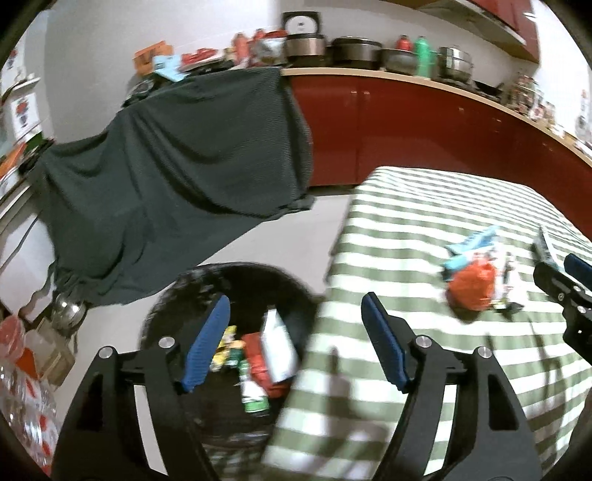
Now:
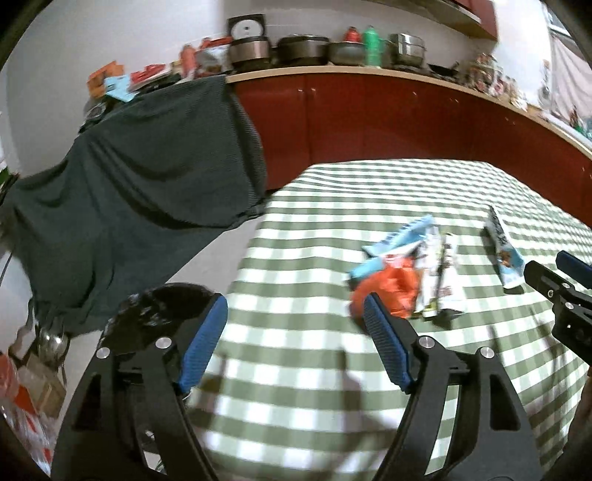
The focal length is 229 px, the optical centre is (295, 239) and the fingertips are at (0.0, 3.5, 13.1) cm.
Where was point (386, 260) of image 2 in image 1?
[474, 256]
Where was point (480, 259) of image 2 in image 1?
[530, 269]
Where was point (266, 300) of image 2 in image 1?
[373, 283]
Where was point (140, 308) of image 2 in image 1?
[201, 285]
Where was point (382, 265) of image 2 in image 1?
[471, 260]
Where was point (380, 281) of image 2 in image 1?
[476, 271]
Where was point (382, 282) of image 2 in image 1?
[478, 272]
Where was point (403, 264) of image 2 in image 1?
[486, 261]
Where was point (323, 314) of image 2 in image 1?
[427, 298]
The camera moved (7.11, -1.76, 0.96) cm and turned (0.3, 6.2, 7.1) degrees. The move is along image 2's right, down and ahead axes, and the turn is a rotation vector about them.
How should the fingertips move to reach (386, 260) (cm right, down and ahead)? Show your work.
Match in image 1: (474, 256)
Lens distortion: too large to triangulate
Depth ≈ 16.1 cm
Right of the camera ≈ 6.7 cm
Down from the camera ≈ 1.6 cm
Offset = (right, down, depth) - fingertips = (6.7, 1.6, 16.1) - (0.0, 3.5, 13.1) = (6.7, -1.9, 3.0) cm
Is that point where the fingertips would close? no
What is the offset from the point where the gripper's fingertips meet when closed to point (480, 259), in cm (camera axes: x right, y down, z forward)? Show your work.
Match in image 1: (530, 269)
Lens distortion: too large to triangulate
Depth ≈ 18.3 cm
Right of the camera ≈ 19.6 cm
Down from the camera ≈ 2.1 cm
Offset = (right, down, depth) - fingertips = (19.6, 2.1, 18.3) - (0.0, 3.5, 13.1) = (19.6, -1.4, 5.2) cm
Is that point where the fingertips would close? no
